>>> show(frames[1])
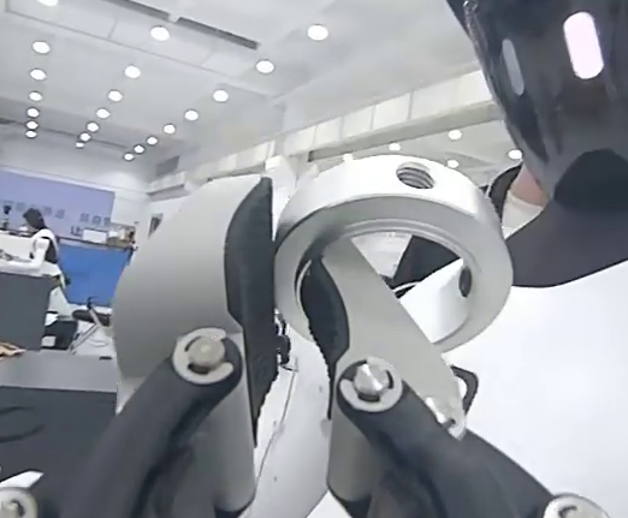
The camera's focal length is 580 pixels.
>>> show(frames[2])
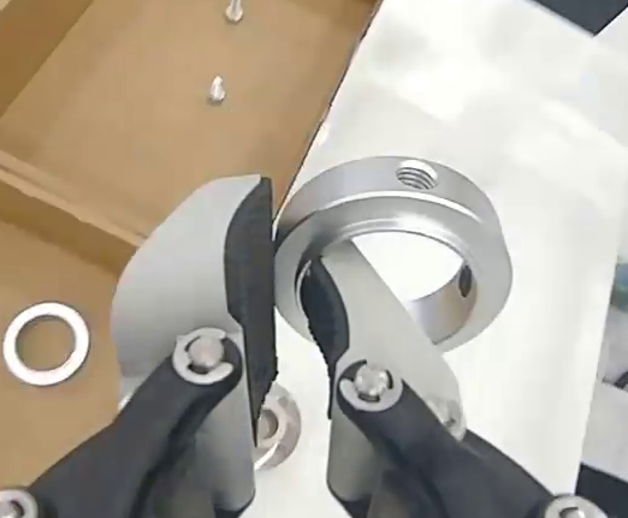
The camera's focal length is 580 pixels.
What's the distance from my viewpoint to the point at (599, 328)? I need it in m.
0.48

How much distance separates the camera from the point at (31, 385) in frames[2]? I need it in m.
0.35

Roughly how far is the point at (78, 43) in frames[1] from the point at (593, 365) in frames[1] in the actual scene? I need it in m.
8.51

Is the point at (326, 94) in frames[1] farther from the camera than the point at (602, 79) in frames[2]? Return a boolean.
True

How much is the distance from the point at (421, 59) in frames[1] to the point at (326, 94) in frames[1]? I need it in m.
1.64

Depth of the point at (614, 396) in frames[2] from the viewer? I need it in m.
0.88

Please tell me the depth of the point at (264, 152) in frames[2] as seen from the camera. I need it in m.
0.44

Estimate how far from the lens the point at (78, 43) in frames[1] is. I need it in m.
7.53

